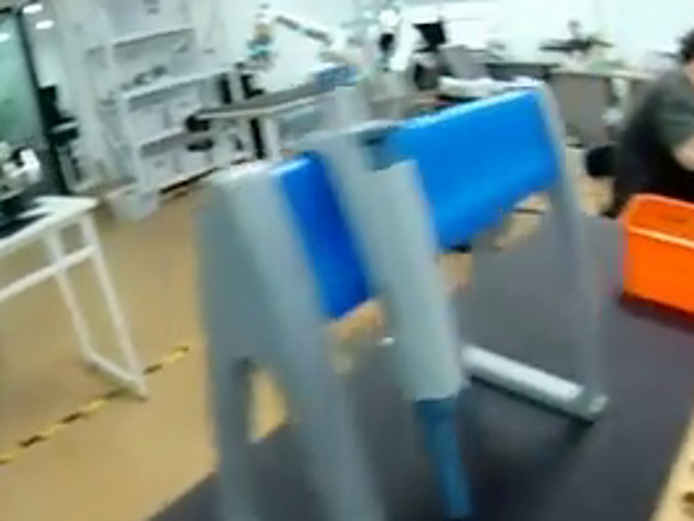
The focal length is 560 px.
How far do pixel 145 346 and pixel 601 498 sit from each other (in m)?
2.144

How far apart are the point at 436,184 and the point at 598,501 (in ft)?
0.881

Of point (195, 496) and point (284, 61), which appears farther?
point (284, 61)

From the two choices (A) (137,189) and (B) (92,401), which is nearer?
(B) (92,401)

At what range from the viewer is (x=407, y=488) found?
0.400 m

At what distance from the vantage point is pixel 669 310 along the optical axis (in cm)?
59.7

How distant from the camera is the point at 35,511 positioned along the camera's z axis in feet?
4.459

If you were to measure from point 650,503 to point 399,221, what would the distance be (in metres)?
0.317

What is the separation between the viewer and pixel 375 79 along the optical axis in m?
3.002

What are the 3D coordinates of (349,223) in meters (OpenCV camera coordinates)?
(0.001, -0.015, 0.236)

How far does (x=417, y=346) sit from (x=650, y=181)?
1748 mm

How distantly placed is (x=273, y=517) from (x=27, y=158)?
1.575m

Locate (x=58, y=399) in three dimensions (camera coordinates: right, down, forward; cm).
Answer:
(-112.7, 52.6, 192.8)

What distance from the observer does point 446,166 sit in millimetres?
294

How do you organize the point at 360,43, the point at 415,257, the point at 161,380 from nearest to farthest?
1. the point at 415,257
2. the point at 161,380
3. the point at 360,43

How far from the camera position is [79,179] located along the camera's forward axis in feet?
17.625

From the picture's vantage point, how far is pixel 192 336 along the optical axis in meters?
2.269

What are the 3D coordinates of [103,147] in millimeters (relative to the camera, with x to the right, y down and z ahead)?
(-2084, -1065, 4531)

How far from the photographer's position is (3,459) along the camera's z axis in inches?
62.90

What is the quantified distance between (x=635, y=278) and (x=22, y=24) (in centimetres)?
604.9

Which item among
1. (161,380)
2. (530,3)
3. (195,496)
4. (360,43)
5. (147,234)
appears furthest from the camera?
(530,3)

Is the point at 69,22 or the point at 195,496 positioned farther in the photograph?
the point at 69,22

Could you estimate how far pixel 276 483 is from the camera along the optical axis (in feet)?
1.368
